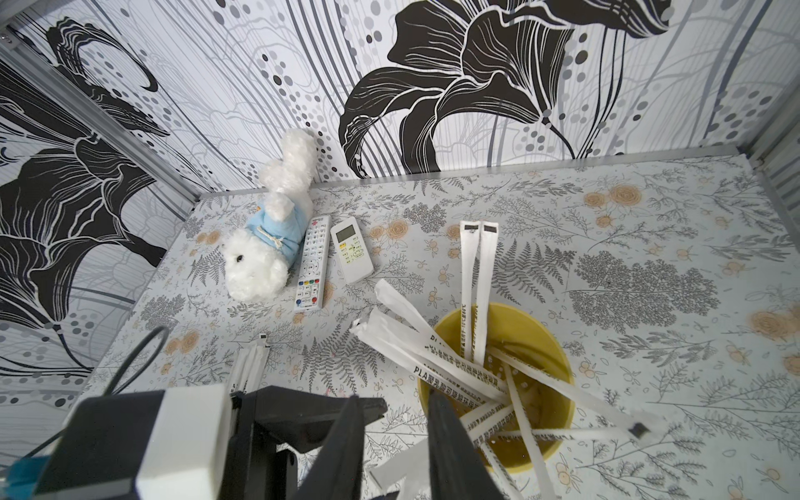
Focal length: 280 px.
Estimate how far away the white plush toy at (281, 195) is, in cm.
47.0
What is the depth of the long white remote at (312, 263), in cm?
51.9
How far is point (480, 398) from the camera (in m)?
0.253
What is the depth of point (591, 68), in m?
0.389
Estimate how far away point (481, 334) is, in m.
0.247
